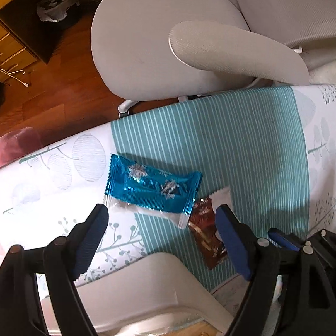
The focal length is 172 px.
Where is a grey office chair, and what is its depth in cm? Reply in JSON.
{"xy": [161, 43], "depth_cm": 33.6}
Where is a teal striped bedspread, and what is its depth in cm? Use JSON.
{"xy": [245, 141], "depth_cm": 15.5}
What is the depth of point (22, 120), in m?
0.754
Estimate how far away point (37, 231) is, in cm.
14.2
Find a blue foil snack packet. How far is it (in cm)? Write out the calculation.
Position in the image: (152, 187)
Edges: (107, 183), (194, 201)
Span in pixels = √((194 − 107)² + (201 − 183)²) = 89 px
Real span ≈ 7.6 cm
Distance = focal length × real span ÷ span in pixels = 172 × 7.6 ÷ 89 = 14.7 cm
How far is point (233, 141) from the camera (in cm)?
15.4
